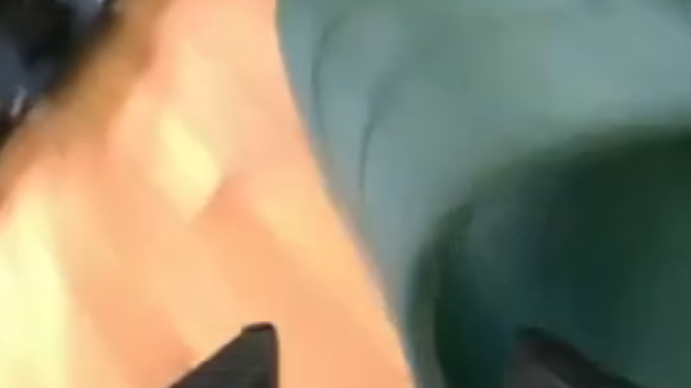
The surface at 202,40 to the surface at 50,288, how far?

8.2 inches.

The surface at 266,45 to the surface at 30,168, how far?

8.6 inches.

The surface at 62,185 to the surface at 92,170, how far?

1.2 inches.

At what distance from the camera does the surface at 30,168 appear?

23.7 inches.

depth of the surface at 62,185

22.8 inches.

